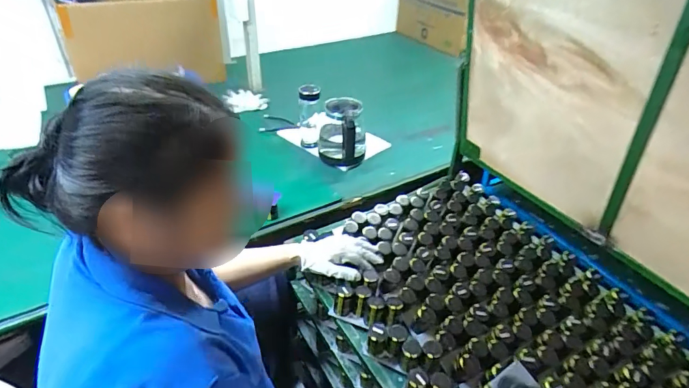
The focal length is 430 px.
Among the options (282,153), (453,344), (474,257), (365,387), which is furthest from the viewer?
(282,153)

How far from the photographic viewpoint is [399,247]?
97.0cm

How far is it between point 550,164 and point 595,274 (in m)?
0.254

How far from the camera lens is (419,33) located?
102.61 inches

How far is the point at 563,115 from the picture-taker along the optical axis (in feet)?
2.856

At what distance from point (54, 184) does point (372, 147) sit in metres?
1.047

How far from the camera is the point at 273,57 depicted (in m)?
2.224

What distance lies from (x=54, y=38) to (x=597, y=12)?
1.812m

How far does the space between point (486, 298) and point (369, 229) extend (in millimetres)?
294

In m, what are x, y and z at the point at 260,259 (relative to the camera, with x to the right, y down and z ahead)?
(-0.171, 0.132, 0.868)

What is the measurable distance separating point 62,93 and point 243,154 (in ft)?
2.288

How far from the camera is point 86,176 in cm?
42.0

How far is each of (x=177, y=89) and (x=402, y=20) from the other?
231.2 centimetres

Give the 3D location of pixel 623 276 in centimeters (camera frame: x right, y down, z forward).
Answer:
(72.4, 21.3, 110.7)

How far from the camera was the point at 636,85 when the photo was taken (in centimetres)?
71.2

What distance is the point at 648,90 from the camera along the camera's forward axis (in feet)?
2.247

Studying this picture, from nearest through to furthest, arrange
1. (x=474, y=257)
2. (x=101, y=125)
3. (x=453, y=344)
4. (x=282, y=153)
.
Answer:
(x=101, y=125) → (x=453, y=344) → (x=474, y=257) → (x=282, y=153)

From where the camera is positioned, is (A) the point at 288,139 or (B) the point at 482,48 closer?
(B) the point at 482,48

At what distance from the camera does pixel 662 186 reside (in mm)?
729

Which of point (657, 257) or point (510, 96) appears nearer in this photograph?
point (657, 257)

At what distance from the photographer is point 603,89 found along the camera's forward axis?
30.39 inches

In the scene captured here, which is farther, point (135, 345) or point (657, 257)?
point (657, 257)

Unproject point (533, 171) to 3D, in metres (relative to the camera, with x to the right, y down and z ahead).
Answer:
(0.451, -0.055, 1.021)
